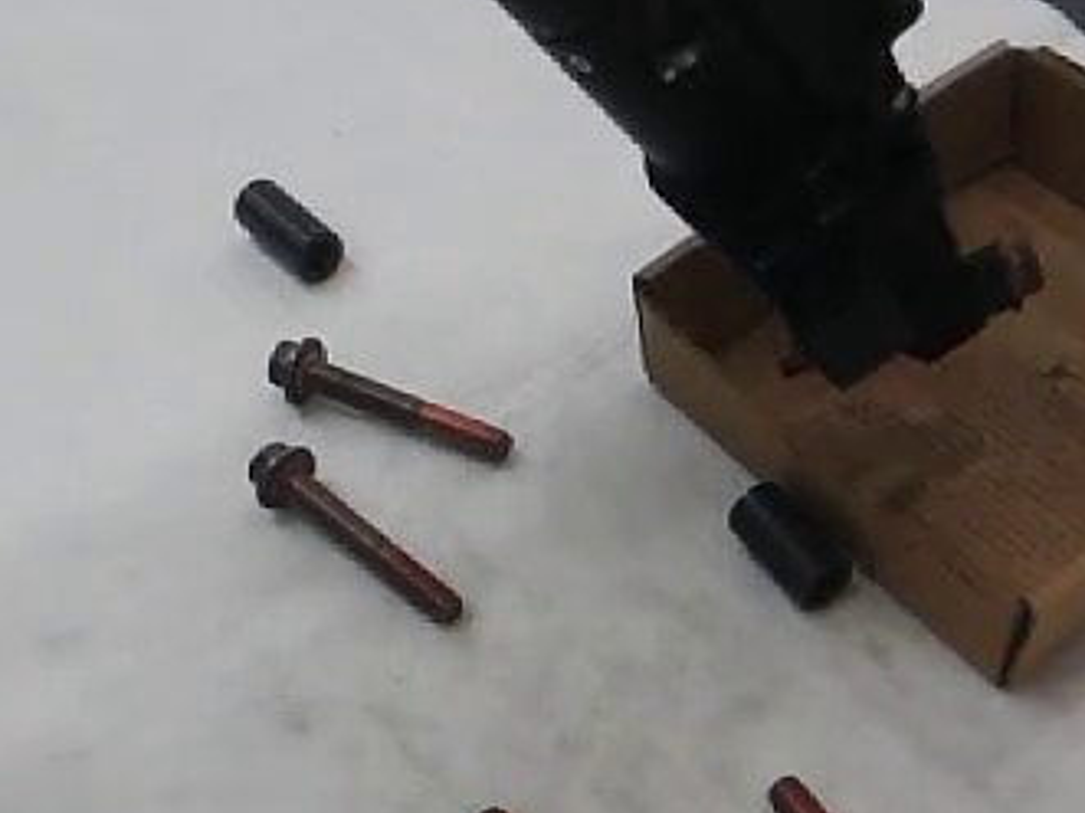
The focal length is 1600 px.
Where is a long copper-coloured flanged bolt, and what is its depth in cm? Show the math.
Position in the image: (303, 372)
Opposite edges: (272, 355), (490, 460)
Span in the image = √((490 − 272)² + (460 − 355)²) = 242 px
True span ≈ 7.0 cm
Distance = focal length × true span ÷ span in the image = 1600 × 7.0 ÷ 242 = 46.3 cm
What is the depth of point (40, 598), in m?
0.44
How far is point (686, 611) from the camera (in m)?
0.43
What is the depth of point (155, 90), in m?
0.56
